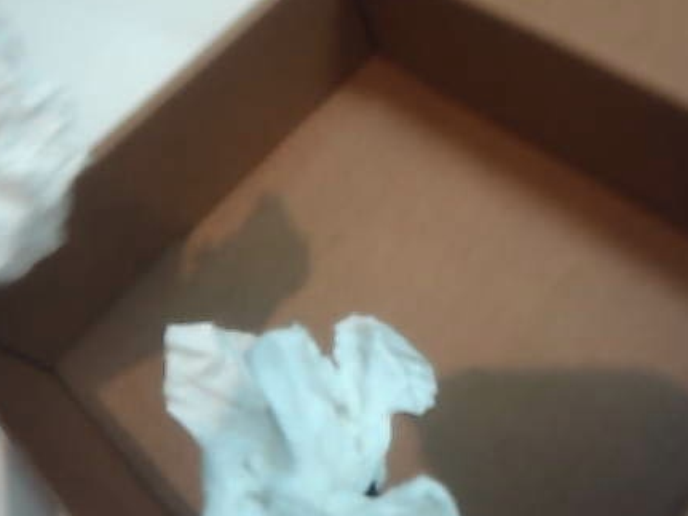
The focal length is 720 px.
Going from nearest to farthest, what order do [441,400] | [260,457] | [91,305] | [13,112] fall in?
[260,457]
[13,112]
[441,400]
[91,305]

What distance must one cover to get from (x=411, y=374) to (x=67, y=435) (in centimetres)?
17.1

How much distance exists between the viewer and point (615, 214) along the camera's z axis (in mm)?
246

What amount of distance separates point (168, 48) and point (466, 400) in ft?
0.730

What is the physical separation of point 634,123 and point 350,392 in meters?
0.153

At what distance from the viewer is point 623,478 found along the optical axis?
0.688 ft

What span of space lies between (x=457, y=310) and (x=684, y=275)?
75 mm

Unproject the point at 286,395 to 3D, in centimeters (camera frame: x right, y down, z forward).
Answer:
(-0.8, 1.9, 10.1)

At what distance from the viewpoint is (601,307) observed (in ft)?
0.766

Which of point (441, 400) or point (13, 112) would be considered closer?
point (13, 112)

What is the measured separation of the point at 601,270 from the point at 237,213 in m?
0.141

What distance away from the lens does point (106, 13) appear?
14.67 inches

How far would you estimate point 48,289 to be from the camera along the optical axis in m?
0.261

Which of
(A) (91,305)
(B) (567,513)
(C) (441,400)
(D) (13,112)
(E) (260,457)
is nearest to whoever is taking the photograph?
(E) (260,457)

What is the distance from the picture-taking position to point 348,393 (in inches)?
4.02

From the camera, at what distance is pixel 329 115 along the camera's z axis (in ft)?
0.990

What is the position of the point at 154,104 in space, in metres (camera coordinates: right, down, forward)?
(-0.064, -0.052, 0.249)

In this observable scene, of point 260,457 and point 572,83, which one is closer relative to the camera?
point 260,457

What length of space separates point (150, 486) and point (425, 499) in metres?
0.186

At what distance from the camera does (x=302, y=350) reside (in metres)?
0.106

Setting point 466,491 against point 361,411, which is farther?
point 466,491

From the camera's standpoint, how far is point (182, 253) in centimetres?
29.1

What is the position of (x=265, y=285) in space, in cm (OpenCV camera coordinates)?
(-2.9, 1.0, 27.4)
